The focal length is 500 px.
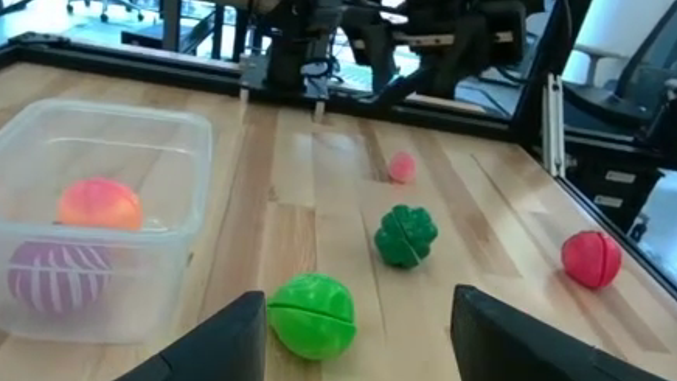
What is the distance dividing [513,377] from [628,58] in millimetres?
3127

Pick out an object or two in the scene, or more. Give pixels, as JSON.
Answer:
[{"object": "clear tupperware", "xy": [72, 218]}]

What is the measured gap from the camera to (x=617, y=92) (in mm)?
2612

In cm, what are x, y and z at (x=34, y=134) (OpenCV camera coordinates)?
(-20.1, -3.7, 32.3)

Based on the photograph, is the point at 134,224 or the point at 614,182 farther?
the point at 614,182

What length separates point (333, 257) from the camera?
15.89 inches

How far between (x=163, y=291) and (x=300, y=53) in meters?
0.502

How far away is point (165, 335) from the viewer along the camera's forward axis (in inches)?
11.45

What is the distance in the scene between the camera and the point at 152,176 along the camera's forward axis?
405mm

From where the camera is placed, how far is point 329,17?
0.668 metres

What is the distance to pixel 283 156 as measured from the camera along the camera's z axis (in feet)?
1.840

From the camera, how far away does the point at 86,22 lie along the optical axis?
334.4 cm

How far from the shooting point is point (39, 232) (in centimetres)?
21.4

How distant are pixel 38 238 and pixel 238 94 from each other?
0.525 m

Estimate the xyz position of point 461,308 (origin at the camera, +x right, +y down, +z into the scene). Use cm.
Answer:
(2.4, 2.3, 10.0)

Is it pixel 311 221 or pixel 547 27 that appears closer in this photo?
pixel 311 221

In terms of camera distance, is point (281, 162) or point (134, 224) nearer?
point (134, 224)

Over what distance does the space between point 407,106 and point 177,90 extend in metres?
0.334
